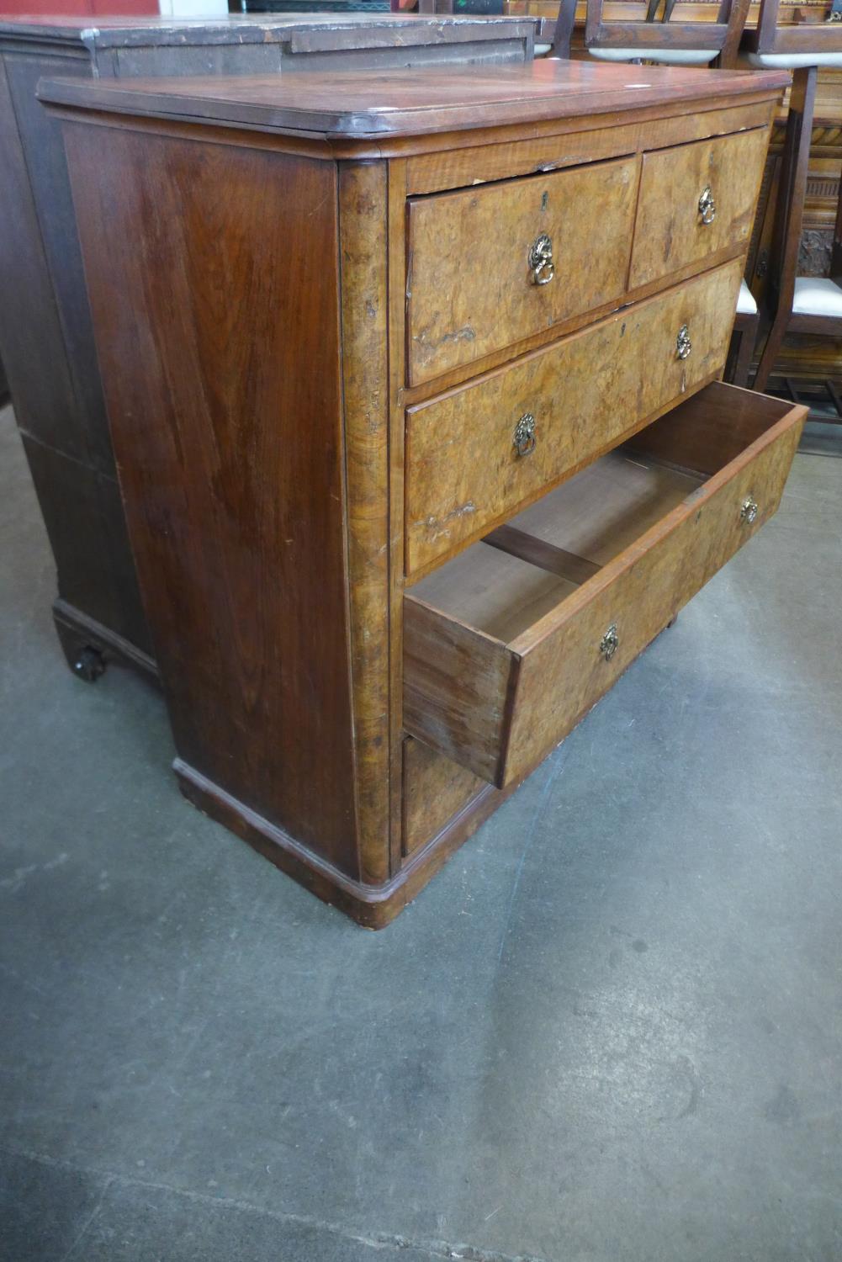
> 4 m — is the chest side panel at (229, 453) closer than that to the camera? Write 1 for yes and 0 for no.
1
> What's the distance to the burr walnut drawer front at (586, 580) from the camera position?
1.90 m
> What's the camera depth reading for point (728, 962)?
1.91 m
